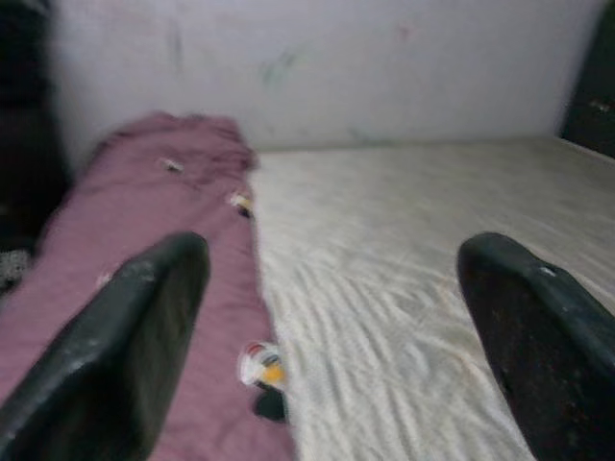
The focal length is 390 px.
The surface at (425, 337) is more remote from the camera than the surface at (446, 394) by 3.3 in.
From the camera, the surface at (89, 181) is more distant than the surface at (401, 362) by 16.0 in.
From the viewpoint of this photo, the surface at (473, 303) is 3.7 in away.
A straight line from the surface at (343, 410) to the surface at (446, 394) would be 5.5 in long.
